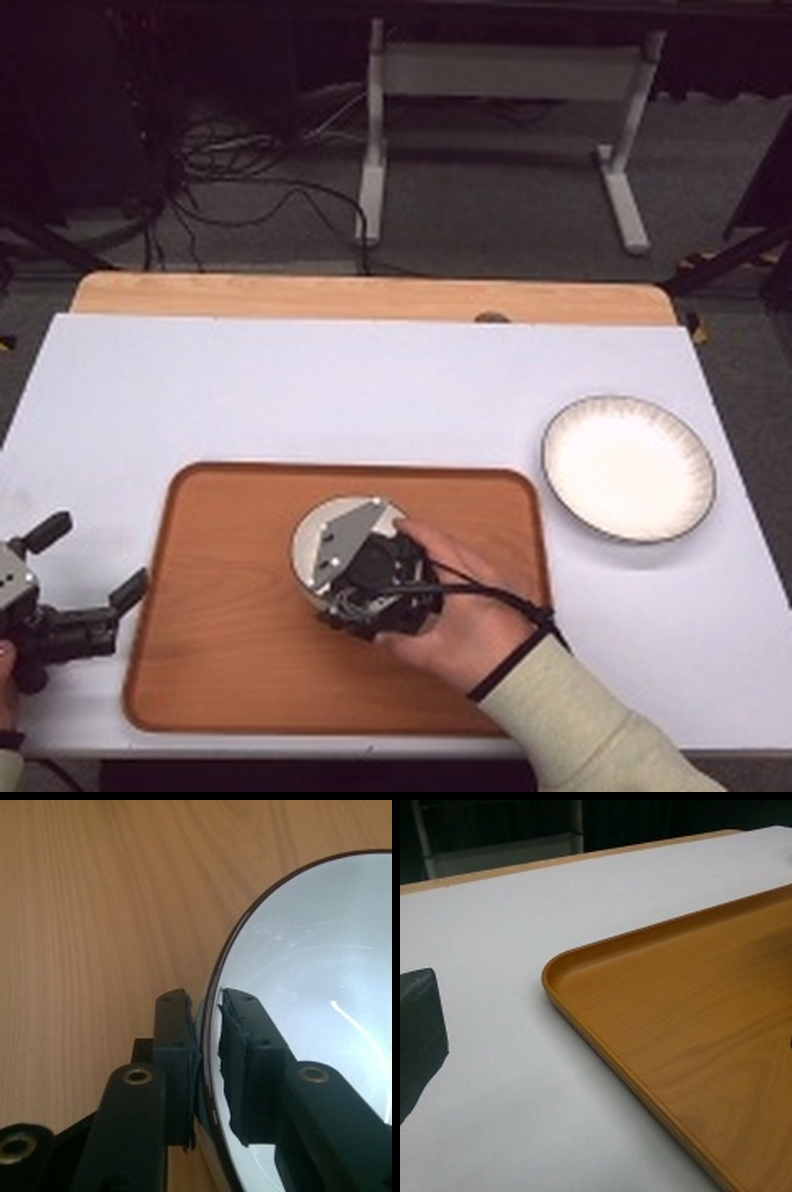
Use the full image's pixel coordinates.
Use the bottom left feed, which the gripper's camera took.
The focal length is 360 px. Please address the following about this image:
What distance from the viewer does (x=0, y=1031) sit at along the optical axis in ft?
0.451

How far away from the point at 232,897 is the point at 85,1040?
0.091m

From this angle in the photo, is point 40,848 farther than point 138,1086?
Yes

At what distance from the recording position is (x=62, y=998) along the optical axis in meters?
0.143

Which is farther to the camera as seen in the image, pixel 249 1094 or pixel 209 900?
pixel 209 900

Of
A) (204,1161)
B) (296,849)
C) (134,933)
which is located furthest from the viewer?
(296,849)

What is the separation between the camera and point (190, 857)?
167 millimetres

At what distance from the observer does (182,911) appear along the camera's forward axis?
159 mm

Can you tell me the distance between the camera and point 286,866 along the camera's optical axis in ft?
0.561

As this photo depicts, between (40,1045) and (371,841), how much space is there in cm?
18.2

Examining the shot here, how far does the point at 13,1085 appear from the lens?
5.22 inches

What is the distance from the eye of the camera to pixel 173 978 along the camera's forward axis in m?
0.150

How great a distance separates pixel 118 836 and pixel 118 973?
0.226 ft

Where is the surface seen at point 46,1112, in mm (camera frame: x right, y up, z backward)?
(-57, -44, -131)

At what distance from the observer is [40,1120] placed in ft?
0.427

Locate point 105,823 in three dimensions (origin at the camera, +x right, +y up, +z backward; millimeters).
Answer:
(-44, 83, -168)

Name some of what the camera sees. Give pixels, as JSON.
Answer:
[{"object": "white bowl", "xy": [383, 1027]}]

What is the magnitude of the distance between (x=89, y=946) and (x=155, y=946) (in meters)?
0.029
